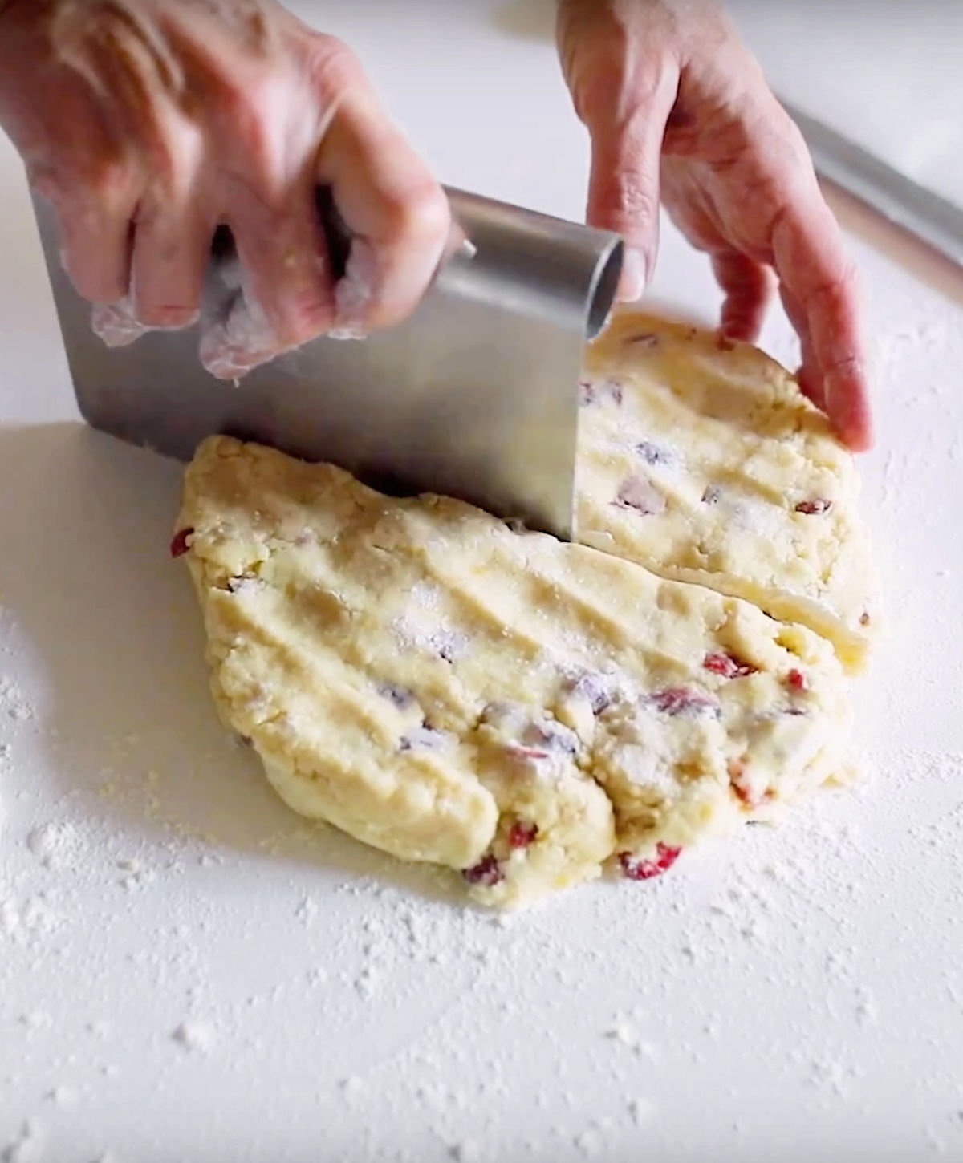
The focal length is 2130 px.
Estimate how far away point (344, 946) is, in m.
0.547
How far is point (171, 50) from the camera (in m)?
0.529
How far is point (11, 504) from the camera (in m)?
0.647
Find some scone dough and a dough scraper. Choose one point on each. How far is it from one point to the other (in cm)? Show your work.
Scone dough: pixel (493, 679), depth ≈ 57.4 cm
Dough scraper: pixel (396, 379), depth ≈ 59.7 cm
Offset in the image plane ≈ 8.7 cm
Depth offset = 59.7 − 57.4 = 2.3 cm
Total distance = √(offset in the image plane² + depth offset²) = √(8.7² + 2.3²) = 9.0 cm
